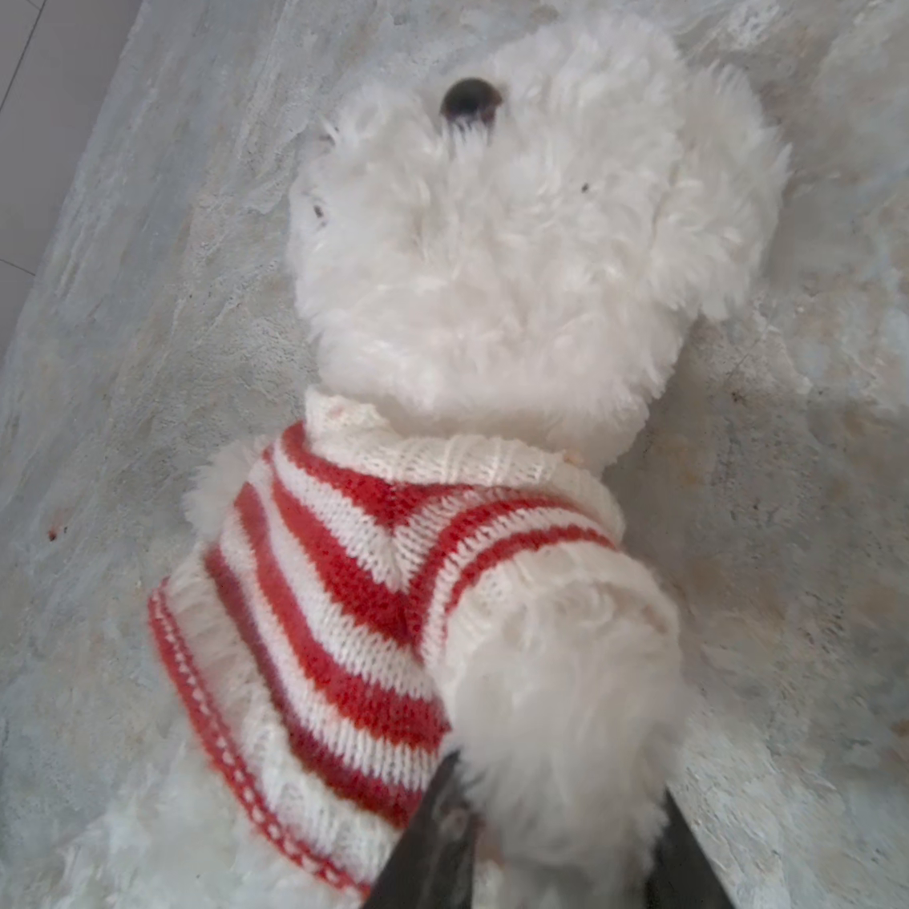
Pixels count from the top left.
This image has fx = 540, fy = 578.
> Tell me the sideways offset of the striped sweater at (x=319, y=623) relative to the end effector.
4.3 cm to the left to line up with the striped sweater at (x=319, y=623).
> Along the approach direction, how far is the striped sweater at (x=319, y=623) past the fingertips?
The striped sweater at (x=319, y=623) is 2.4 cm ahead.
